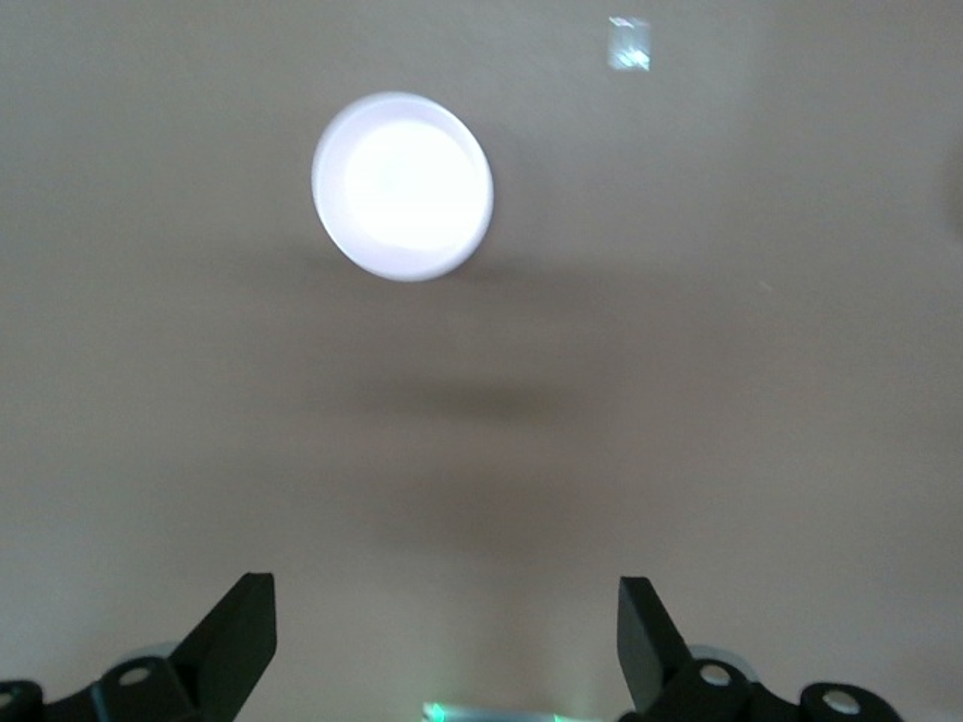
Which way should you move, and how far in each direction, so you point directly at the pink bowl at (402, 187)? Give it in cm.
Move the gripper 5.3 cm to the left and 17.2 cm up.
